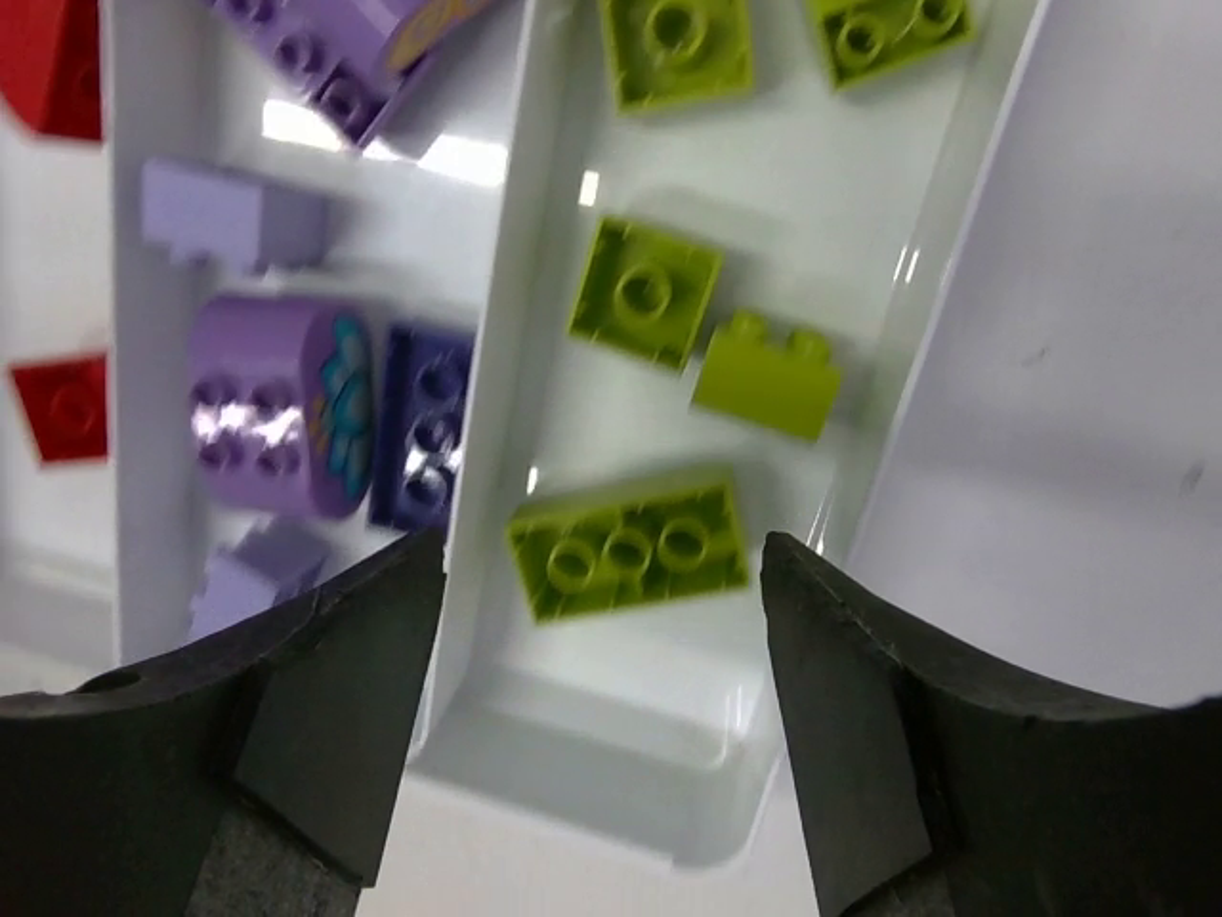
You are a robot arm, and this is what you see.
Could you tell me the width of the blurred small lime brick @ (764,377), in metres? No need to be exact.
Approximately 0.02 meters

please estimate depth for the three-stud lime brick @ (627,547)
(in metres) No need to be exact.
Approximately 0.21 meters

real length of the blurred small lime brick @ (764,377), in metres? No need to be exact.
Approximately 0.03 meters

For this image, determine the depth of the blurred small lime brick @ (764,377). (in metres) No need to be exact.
Approximately 0.18 meters

